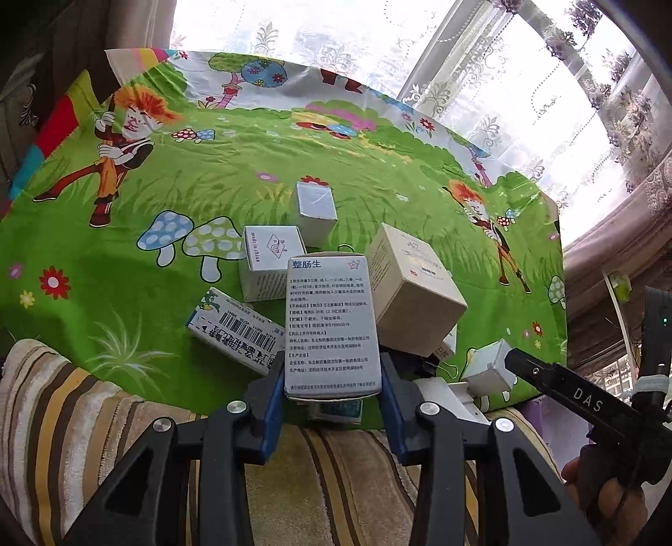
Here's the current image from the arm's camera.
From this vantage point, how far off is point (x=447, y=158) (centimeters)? 48.7
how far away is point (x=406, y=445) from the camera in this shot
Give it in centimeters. 6.4
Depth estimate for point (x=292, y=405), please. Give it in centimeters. 16.1
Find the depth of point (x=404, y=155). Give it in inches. 16.6
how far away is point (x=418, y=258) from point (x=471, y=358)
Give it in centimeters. 14.0
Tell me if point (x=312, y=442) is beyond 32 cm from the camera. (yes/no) no
